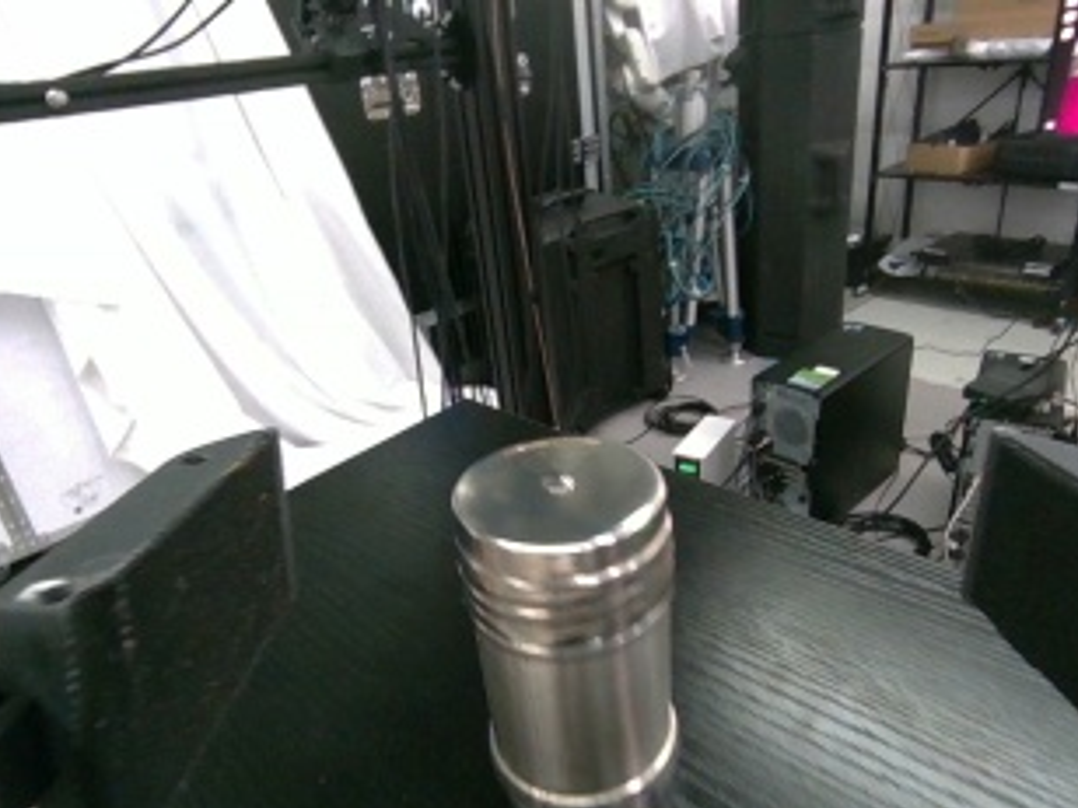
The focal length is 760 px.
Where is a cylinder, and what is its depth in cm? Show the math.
Pixel: (558, 498)
Edge pixels: (482, 646), (670, 631)
Span in pixels = √((670 - 482)² + (646 - 631)²) = 189 px
Physical span ≈ 3.6 cm
Depth = focal length × physical span / span in pixels = 760 × 3.6 / 189 = 14.5 cm
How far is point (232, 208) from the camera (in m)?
1.680
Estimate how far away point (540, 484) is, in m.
0.143
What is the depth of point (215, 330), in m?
1.685
